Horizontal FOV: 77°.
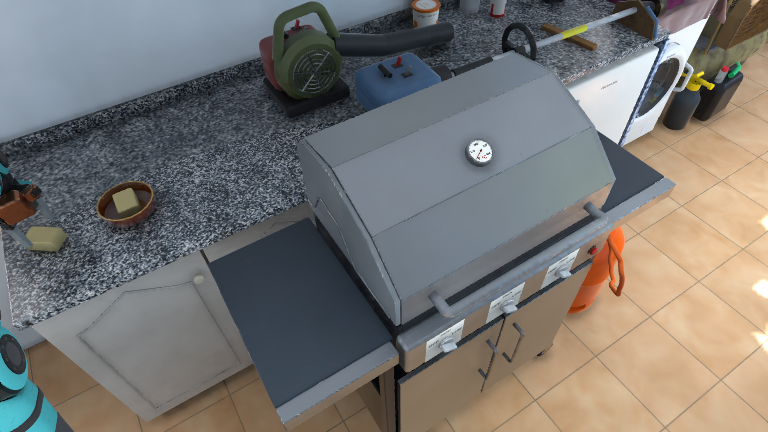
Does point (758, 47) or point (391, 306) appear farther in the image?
point (758, 47)

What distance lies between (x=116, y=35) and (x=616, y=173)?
1.595 metres

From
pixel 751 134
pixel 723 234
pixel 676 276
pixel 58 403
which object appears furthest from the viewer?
pixel 751 134

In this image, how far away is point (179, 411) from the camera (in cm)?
190.3

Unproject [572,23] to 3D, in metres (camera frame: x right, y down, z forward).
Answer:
(0.777, -0.793, 2.001)

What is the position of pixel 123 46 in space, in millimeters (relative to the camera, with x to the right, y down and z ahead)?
(-824, -536, 1535)

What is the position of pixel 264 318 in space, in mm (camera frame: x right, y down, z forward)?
(-292, 251, 1186)

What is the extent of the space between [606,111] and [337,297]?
1.499 meters

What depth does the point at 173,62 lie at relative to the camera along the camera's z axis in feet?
5.417

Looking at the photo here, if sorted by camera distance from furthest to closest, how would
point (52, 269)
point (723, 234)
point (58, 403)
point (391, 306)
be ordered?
point (723, 234)
point (58, 403)
point (52, 269)
point (391, 306)

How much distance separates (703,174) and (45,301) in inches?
118.43

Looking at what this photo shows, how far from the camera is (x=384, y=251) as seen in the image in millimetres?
1009

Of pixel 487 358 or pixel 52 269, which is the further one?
pixel 487 358

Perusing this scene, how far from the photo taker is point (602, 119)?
208.6cm

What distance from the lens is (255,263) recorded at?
4.249 ft

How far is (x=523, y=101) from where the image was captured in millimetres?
1199

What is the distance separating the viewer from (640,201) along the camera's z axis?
1400mm

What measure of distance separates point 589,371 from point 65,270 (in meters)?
1.863

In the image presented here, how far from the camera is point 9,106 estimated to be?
4.825 ft

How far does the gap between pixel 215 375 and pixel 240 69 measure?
44.86 inches

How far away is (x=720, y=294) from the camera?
2174mm

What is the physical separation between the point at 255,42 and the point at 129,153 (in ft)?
1.944

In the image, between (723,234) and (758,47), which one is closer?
(723,234)
